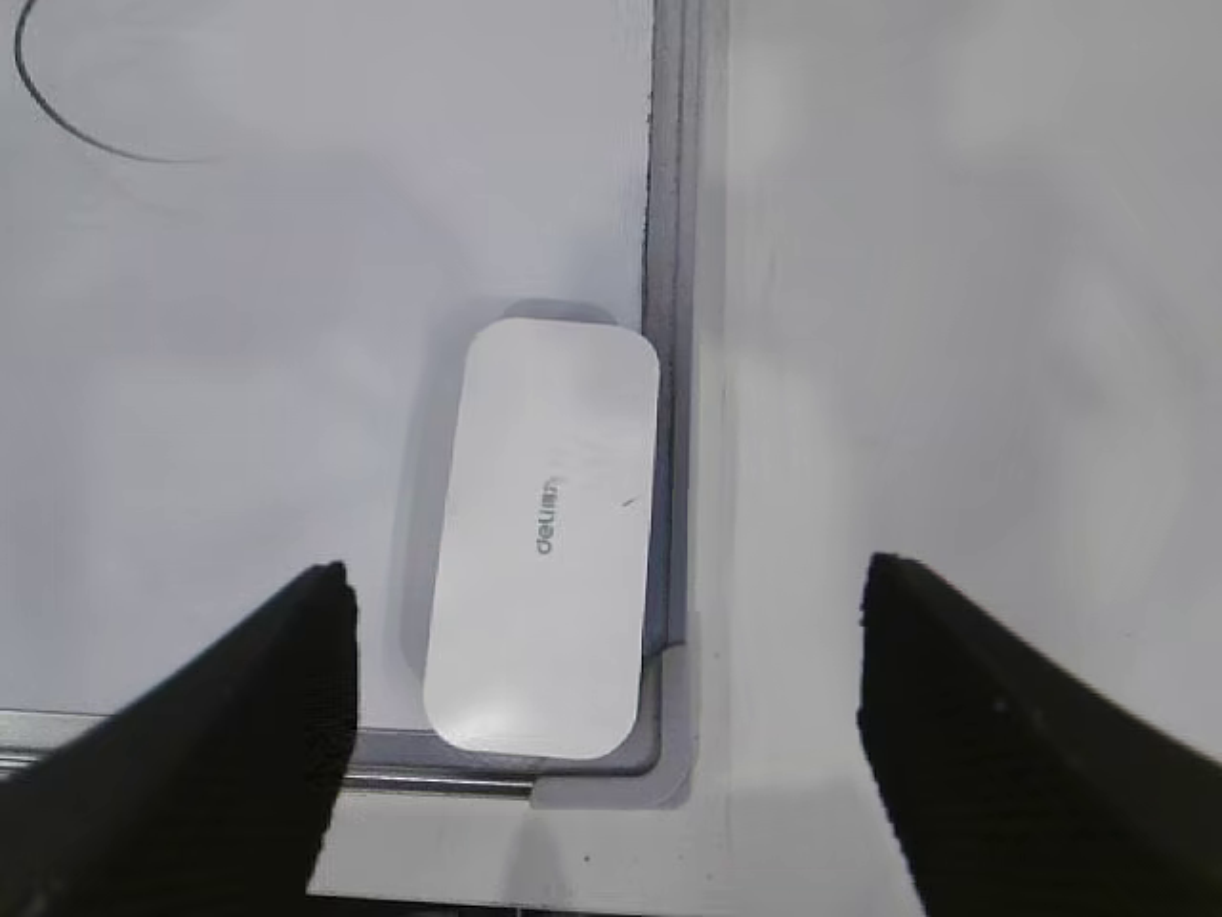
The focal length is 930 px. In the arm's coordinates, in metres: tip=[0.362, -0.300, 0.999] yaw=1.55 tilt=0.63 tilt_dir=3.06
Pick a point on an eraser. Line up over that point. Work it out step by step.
Eraser: at (541, 535)
Spot straight below the gripper: (574, 619)
Error right in the image ~ -0.009 m
Error up in the image ~ 0.024 m
Image right, in the arm's axes = (cos(yaw), sin(yaw)) = (cos(1.55), sin(1.55)) = (0.021, 1.000)
Image up, in the arm's axes = (-sin(yaw), cos(yaw)) = (-1.000, 0.021)
Move = error right * image right + error up * image up = -0.009 * (0.021, 1.000) + 0.024 * (-1.000, 0.021) = (-0.024, -0.008) m
Goal = tip + move = (0.362, -0.300) + (-0.024, -0.008) = (0.338, -0.308) m
Length of the move = sqrt((-0.024)**2 + (-0.008)**2) = 0.025 m
Lined up before the move (within 0.02 m)? 0.025 >= 0.02, so no
